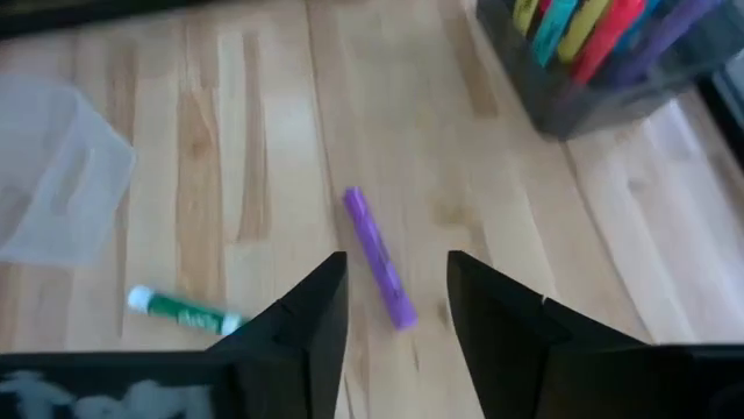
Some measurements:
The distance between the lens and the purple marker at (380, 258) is 12 inches.
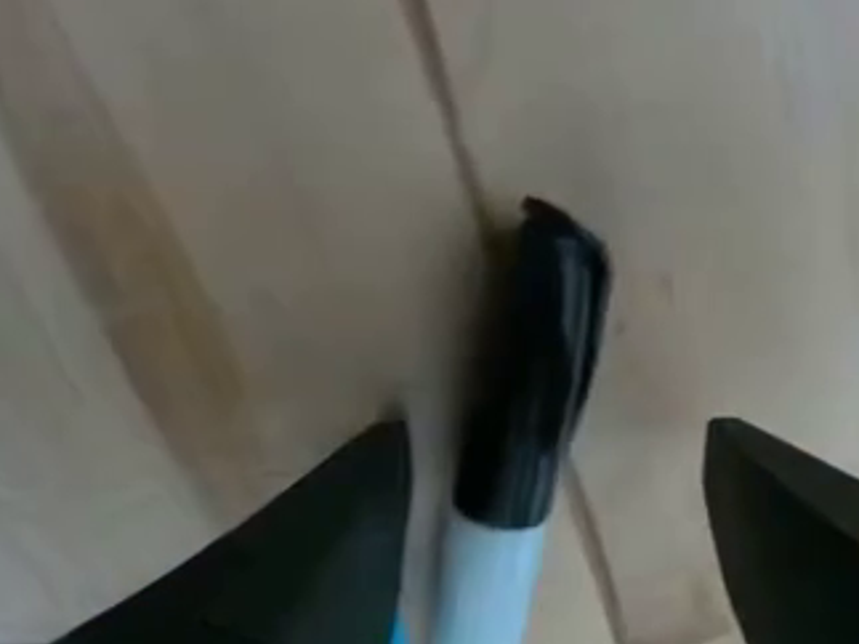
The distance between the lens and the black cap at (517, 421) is 4 inches.
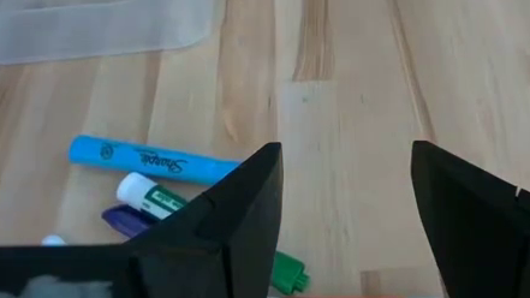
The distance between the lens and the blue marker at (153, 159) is 9 inches.
